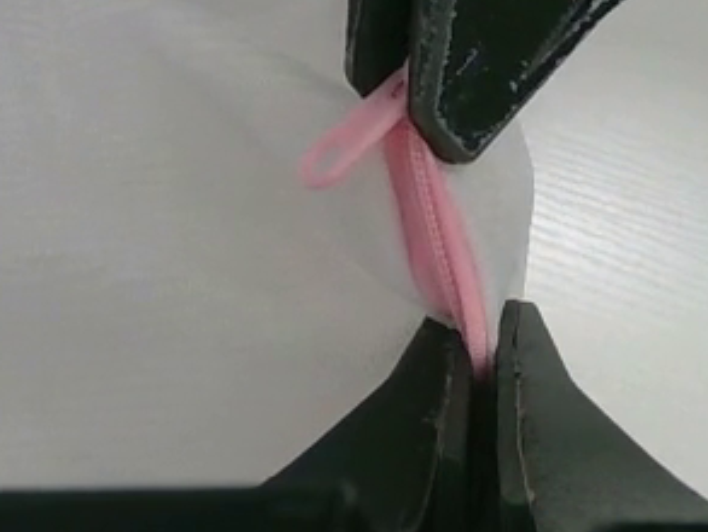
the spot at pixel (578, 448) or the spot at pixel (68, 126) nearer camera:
The spot at pixel (578, 448)
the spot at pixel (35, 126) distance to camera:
12.5in
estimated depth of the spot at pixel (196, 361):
11.9in
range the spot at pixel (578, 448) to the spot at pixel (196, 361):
8.9in
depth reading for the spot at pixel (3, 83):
12.5in
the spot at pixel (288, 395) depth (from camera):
11.9in
